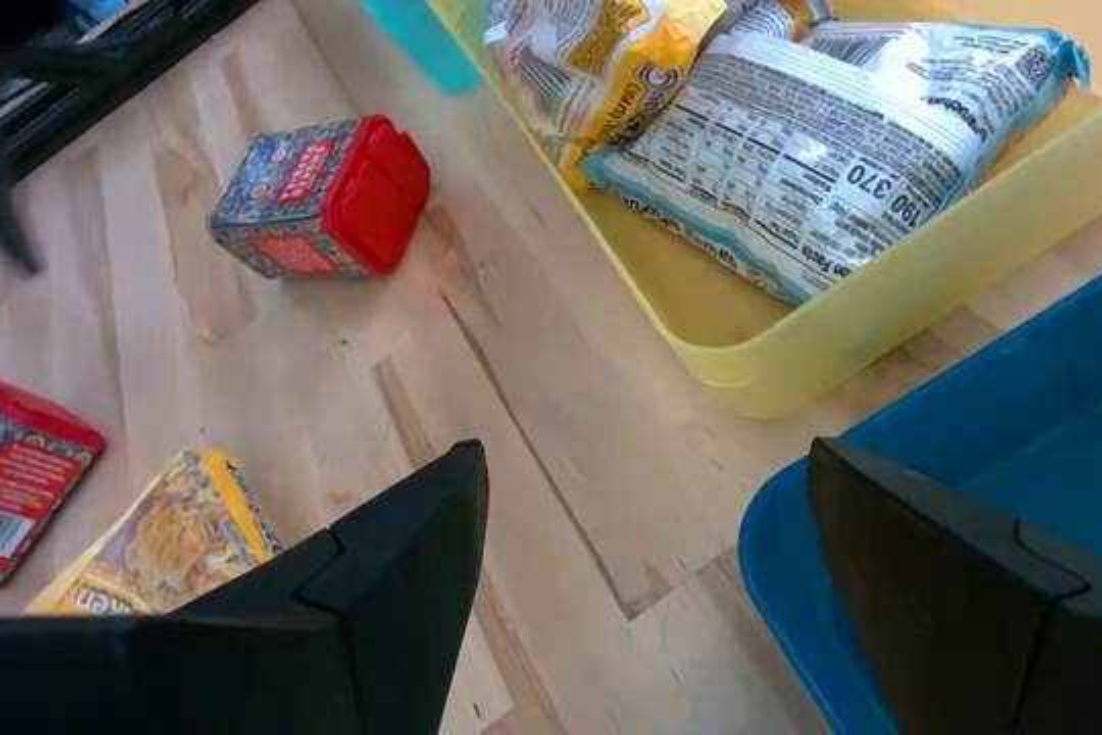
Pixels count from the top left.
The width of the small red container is 9.7 cm.
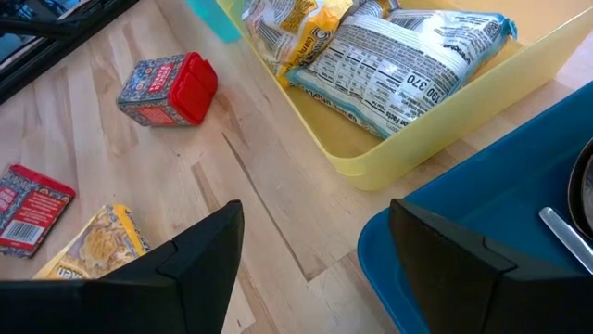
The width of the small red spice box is 9.8 cm.
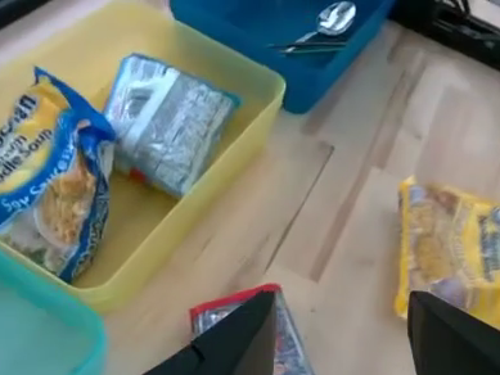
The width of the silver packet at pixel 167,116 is 9.9 cm.
